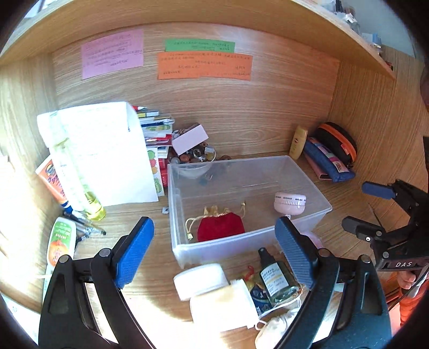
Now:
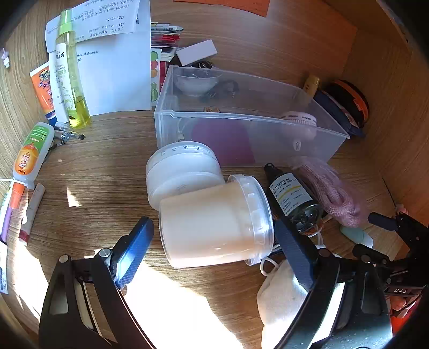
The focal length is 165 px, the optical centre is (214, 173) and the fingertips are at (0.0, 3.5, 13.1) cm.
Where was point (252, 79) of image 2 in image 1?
[243, 162]
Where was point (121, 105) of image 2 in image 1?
[131, 198]
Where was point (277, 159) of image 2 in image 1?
[268, 243]
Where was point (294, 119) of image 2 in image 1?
[286, 201]
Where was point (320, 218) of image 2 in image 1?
[299, 289]
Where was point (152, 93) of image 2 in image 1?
[156, 186]
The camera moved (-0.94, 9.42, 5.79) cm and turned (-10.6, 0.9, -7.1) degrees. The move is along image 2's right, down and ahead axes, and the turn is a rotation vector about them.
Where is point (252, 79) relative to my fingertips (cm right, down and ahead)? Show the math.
Match in image 1: (243, 162)
Lens distortion: too large to triangulate
Estimated depth ≈ 25.4 cm
Right of the camera ≈ 6.7 cm
Down from the camera ≈ -16.7 cm
Offset = (right, down, depth) - fingertips = (6.7, -16.7, 25.4) - (0.0, 3.5, 13.1) = (6.7, -20.2, 12.3) cm
Between the fingers? no
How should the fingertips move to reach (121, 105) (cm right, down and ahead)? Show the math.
Match in image 1: (131, 198)
Lens distortion: too large to triangulate
Estimated depth ≈ 24.3 cm
Right of the camera ≈ -16.5 cm
Down from the camera ≈ -12.2 cm
Offset = (right, down, depth) - fingertips = (-16.5, -12.2, 24.3) - (0.0, 3.5, 13.1) = (-16.5, -15.7, 11.2) cm
Between the fingers? no
